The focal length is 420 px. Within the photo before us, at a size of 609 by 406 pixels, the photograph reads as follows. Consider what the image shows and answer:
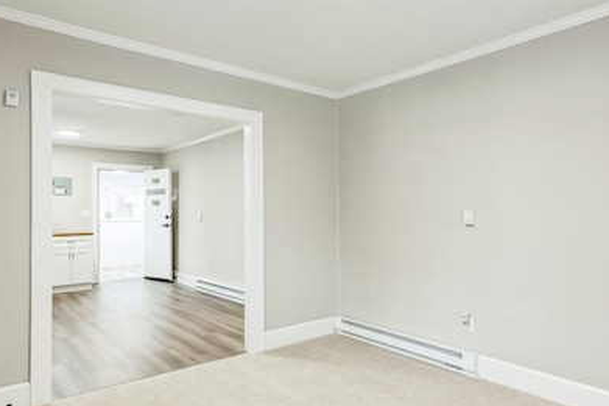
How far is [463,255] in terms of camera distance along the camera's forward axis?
333cm

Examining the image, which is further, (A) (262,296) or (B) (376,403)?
(A) (262,296)

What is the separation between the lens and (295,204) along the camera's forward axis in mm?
4202

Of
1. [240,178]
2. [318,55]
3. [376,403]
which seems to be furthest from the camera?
[240,178]

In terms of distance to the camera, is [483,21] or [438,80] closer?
[483,21]

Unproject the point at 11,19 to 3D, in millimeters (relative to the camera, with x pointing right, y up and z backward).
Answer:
(-1821, 1146, -2821)

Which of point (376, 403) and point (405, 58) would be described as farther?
point (405, 58)

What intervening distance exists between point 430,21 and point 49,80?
2.55m

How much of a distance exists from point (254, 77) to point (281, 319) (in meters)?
2.28

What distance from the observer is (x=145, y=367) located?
3548mm

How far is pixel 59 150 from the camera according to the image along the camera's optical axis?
762 cm

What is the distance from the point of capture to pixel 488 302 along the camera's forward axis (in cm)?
313

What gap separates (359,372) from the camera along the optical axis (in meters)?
3.29

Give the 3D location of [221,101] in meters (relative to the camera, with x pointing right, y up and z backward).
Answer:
(-0.70, 0.87, -3.75)

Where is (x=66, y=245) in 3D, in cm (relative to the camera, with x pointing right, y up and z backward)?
(-388, -71, -719)

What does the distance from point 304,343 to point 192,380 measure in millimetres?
1203

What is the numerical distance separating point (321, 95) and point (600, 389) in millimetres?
3423

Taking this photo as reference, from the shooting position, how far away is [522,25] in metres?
2.84

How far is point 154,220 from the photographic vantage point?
8114 mm

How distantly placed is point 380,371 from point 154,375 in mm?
1788

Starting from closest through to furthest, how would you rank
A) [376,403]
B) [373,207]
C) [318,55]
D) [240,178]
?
1. [376,403]
2. [318,55]
3. [373,207]
4. [240,178]

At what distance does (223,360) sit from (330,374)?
39.1 inches

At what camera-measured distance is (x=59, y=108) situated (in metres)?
5.08
